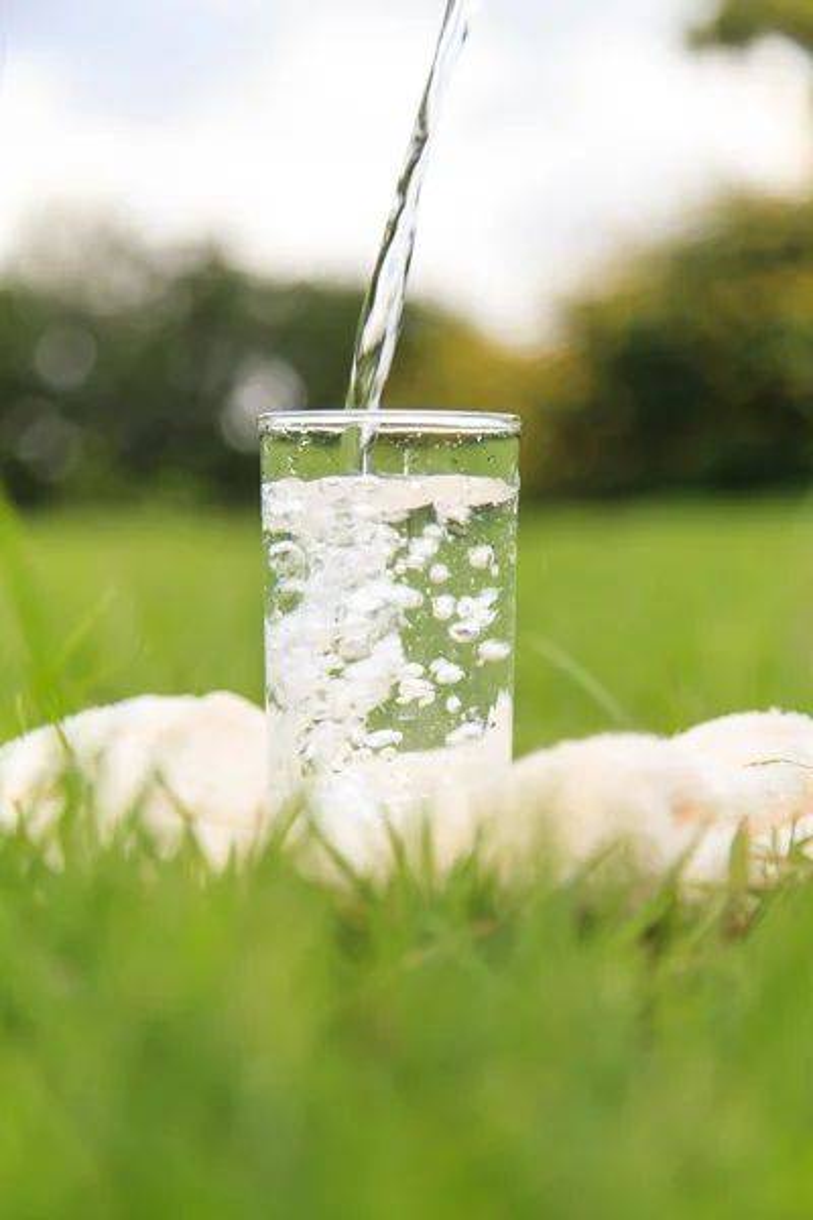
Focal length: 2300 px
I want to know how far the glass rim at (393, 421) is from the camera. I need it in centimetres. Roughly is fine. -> ~59 cm
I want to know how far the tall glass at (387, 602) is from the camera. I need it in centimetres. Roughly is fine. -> ~60 cm
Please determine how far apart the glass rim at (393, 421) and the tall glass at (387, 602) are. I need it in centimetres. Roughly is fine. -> ~5 cm
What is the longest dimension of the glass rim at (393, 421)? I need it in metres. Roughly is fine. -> ~0.07 m
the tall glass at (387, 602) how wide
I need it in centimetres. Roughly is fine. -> ~6 cm
